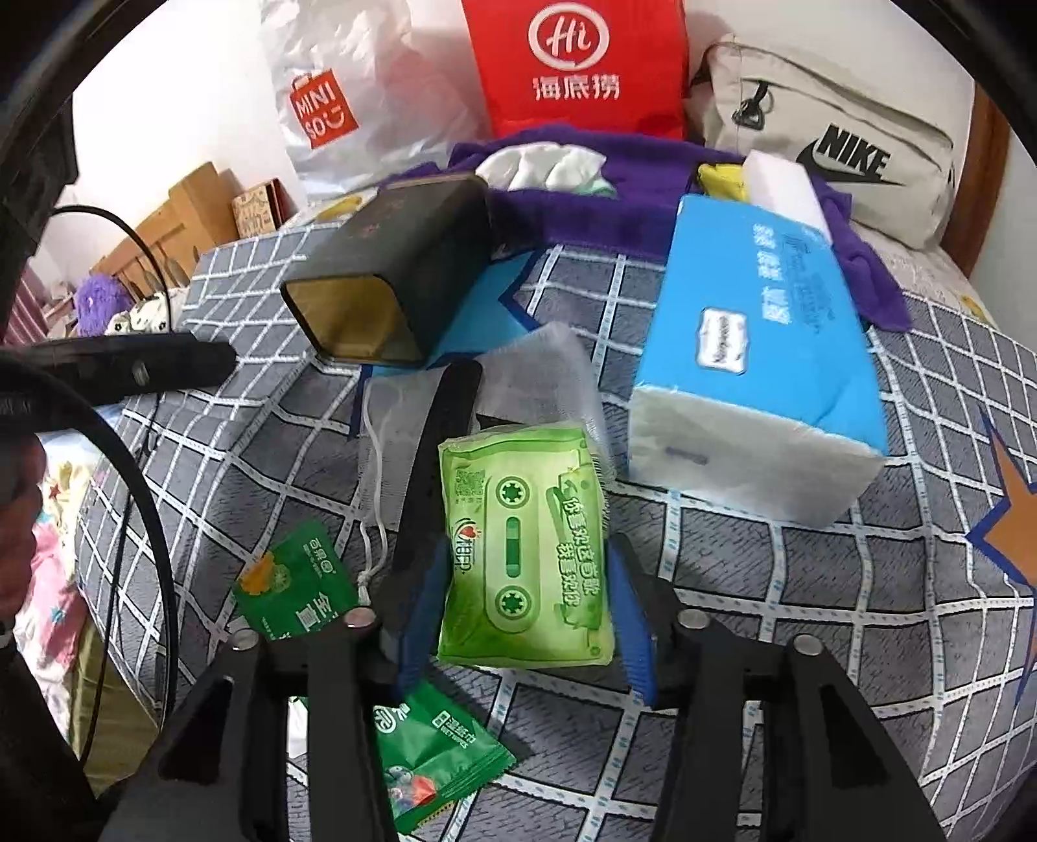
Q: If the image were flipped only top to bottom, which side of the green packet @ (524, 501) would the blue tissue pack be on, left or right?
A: Right.
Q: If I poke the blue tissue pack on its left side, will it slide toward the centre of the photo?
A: No.
